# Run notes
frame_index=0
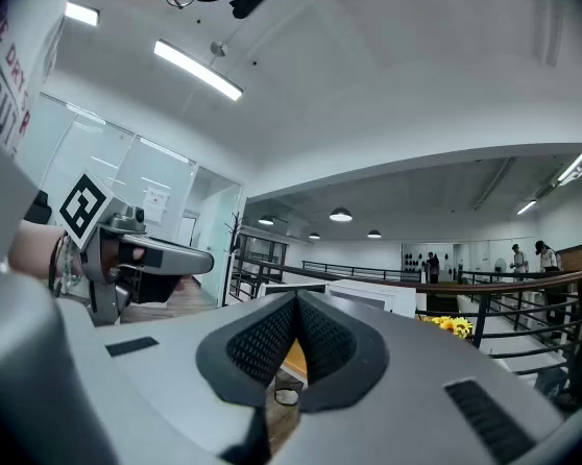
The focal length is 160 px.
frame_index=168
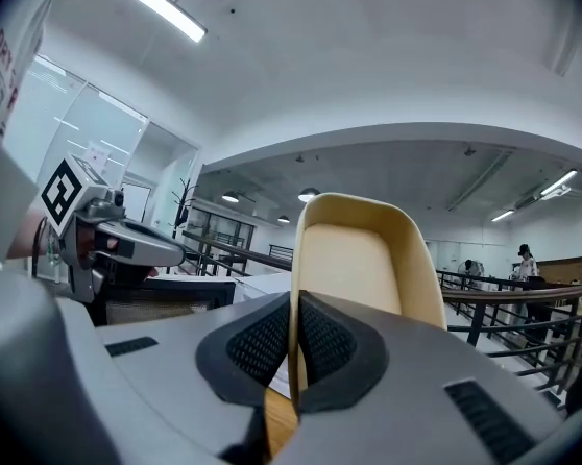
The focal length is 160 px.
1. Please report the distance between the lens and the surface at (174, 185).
2.29 meters
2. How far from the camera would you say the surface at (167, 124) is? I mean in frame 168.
1.62 meters
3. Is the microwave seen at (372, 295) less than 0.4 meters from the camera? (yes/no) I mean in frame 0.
no
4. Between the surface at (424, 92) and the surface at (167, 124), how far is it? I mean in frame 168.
3.02 meters
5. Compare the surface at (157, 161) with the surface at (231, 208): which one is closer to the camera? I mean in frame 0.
the surface at (157, 161)
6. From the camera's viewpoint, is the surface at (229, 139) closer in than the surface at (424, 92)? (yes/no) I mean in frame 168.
no
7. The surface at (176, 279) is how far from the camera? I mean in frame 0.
0.16 meters
